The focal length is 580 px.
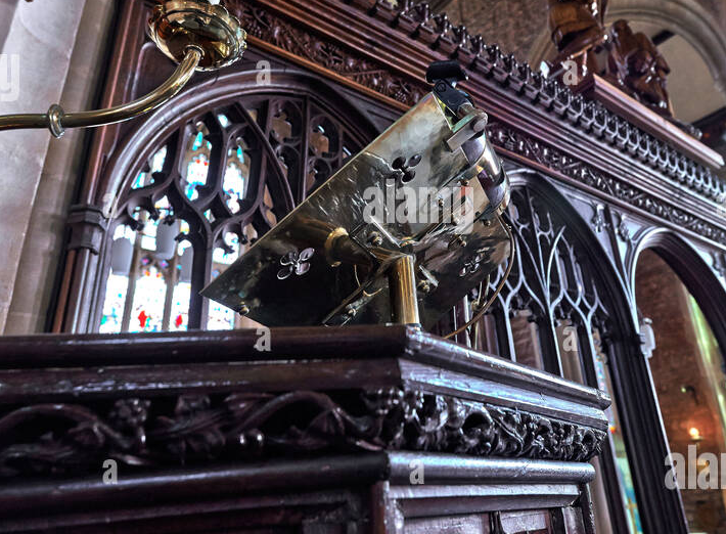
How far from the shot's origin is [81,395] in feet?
1.53

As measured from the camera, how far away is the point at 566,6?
3957 millimetres

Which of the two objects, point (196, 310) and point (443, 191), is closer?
point (443, 191)

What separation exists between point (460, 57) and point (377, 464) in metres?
2.32

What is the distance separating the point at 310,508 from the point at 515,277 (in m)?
2.03

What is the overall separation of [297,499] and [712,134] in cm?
829

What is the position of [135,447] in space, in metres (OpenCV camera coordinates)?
(-0.16, 0.13, 0.45)

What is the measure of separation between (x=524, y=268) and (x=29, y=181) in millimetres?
1817

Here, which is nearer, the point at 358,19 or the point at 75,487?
the point at 75,487

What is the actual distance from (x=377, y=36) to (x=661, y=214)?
201cm

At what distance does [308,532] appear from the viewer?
1.61 feet

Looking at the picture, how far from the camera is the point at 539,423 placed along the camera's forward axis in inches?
25.3

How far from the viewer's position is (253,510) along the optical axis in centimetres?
49

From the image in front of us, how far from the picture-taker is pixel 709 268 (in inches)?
131

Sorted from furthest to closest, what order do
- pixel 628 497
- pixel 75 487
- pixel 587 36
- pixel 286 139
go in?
pixel 628 497 > pixel 587 36 > pixel 286 139 > pixel 75 487

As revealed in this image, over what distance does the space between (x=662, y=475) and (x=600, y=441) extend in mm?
2032

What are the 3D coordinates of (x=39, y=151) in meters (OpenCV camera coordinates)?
(-0.77, -0.28, 1.49)

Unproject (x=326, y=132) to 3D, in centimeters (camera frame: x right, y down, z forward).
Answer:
(-12, -49, 214)

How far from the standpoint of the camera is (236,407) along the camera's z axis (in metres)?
0.48

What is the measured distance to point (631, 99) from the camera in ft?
12.8

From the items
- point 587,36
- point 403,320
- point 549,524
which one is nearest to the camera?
point 549,524

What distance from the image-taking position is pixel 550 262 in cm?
262

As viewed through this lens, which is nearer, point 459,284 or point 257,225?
point 459,284
